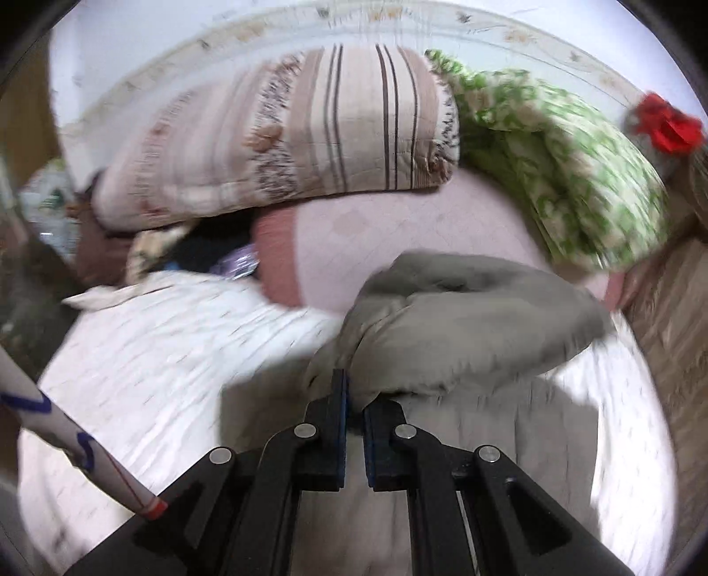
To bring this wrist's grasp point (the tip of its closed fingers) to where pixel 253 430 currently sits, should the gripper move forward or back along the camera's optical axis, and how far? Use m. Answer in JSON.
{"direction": "forward", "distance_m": 0.157}

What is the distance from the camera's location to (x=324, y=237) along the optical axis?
0.419 meters

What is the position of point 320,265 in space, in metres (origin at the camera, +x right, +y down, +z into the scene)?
(-0.049, -0.065, 0.437)

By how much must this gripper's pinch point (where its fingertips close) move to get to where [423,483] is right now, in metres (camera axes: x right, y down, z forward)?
(0.017, 0.008, -0.072)

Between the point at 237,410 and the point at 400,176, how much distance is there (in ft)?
1.313

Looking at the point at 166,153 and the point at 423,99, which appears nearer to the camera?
the point at 423,99

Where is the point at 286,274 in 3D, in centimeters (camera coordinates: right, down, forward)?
(-10.9, -5.4, 45.9)

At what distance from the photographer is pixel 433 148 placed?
1.041 feet

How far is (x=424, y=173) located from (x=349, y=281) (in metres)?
0.210

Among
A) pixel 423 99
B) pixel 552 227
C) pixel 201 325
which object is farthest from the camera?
pixel 201 325

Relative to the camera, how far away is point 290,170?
1.185 feet

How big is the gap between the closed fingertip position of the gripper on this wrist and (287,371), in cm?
24.1

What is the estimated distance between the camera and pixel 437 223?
1.300 ft

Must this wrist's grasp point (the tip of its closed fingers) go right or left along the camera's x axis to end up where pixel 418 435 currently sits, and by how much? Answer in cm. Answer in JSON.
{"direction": "right", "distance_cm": 2.0}

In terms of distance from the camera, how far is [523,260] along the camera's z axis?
1.265ft

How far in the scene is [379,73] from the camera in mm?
289

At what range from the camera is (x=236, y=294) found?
1.545 ft

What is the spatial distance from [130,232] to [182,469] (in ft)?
1.576

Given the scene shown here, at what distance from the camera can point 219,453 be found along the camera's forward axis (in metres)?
0.066

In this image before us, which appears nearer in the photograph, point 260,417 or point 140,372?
point 260,417

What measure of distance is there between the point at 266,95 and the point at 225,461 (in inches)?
18.66

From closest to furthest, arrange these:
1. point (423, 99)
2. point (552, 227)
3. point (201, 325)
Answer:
1. point (423, 99)
2. point (552, 227)
3. point (201, 325)

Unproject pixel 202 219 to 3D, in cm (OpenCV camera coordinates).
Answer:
(-31.2, -18.3, 49.4)

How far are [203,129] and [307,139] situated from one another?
0.199 m

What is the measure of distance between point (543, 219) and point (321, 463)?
1.520ft

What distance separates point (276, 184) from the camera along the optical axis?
383 mm
